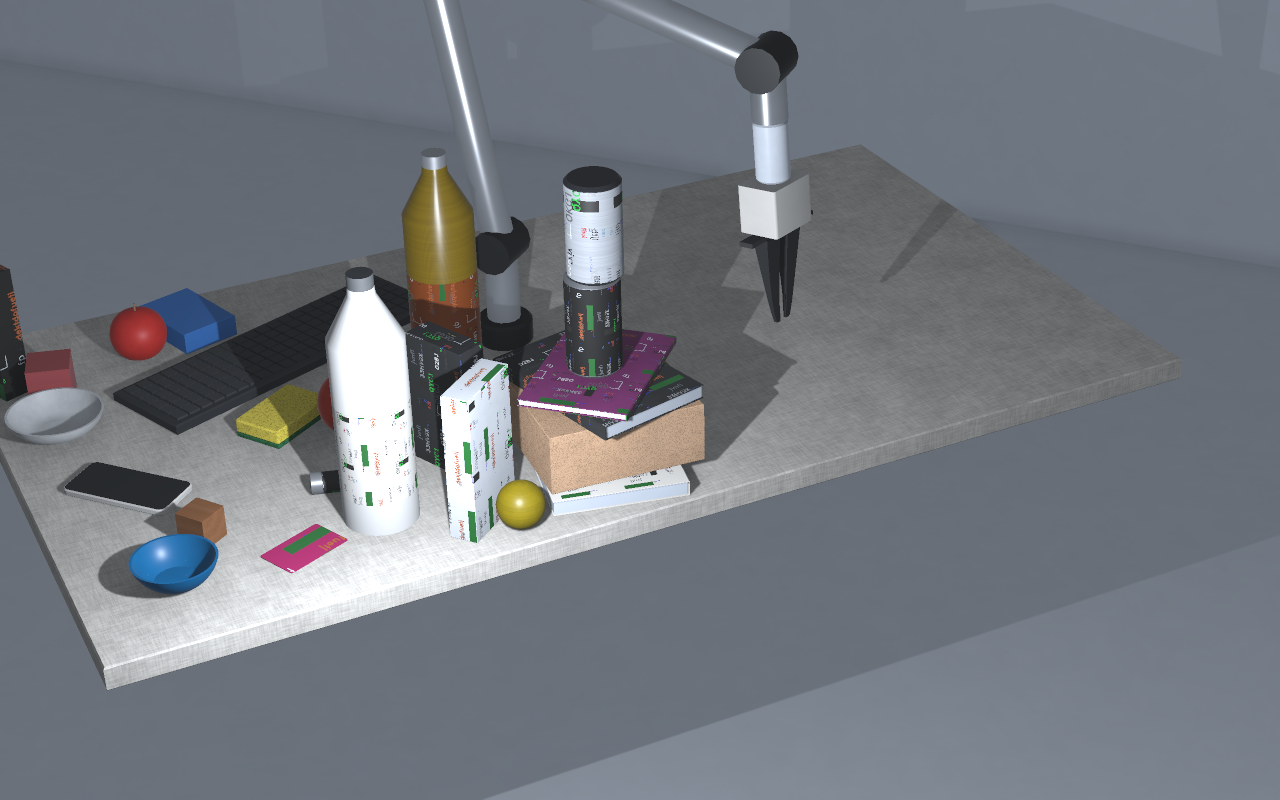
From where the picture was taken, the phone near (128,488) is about 2.57 m away.
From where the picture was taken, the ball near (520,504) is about 2.46 m away.
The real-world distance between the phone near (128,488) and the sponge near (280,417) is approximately 0.21 m.
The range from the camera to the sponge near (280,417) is 2.67 m.
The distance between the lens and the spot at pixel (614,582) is 4.05 m.
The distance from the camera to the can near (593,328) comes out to 2.51 m.
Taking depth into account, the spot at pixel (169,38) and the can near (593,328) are 3.95 m apart.
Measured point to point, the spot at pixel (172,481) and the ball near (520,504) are 0.43 m apart.
